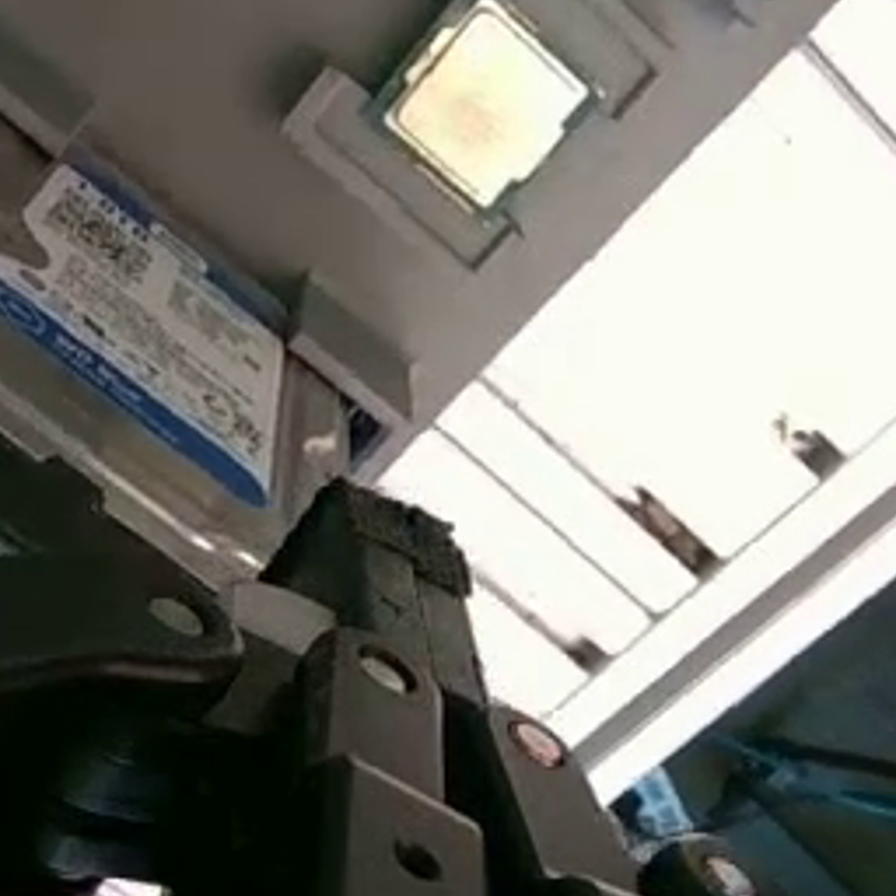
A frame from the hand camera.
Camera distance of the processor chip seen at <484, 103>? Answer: Around 29.0 cm.
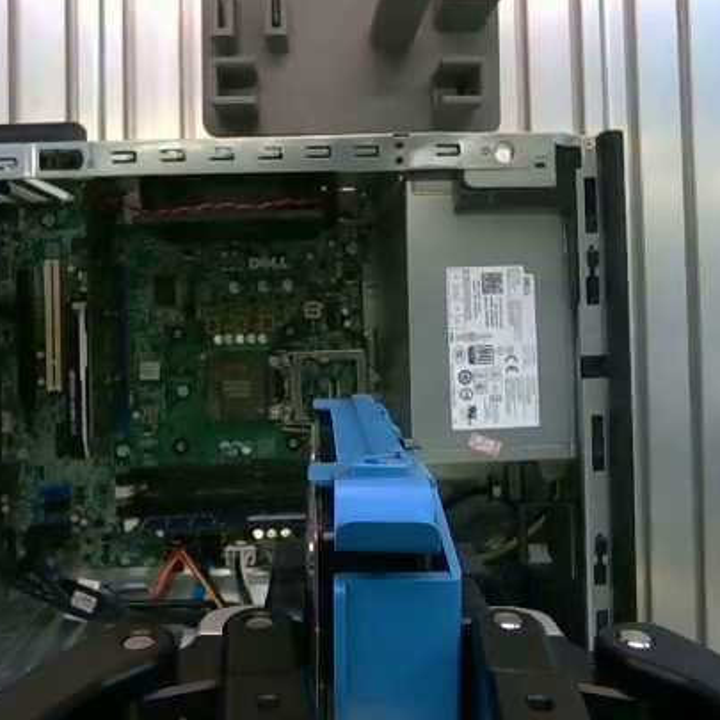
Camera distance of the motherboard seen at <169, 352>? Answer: Around 47.2 cm.
